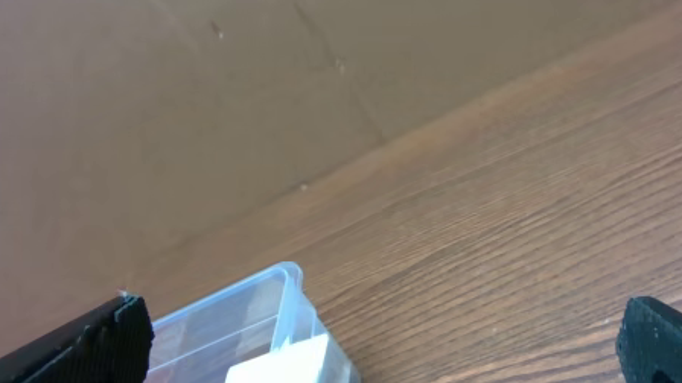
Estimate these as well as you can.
Q1. Distance, please: fingertips to the container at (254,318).
A1. About 27.4cm.

